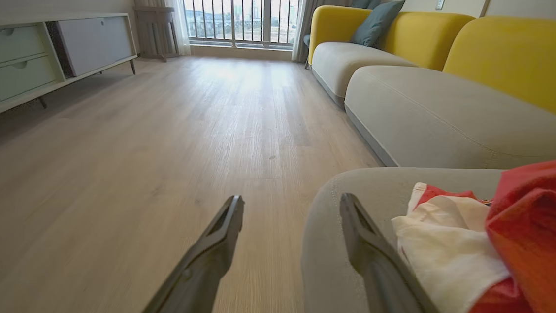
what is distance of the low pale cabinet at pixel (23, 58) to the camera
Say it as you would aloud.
one hundred twenty-three centimetres

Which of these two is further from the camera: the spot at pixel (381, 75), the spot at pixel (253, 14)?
the spot at pixel (253, 14)

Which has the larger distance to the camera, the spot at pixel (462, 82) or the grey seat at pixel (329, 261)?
the spot at pixel (462, 82)

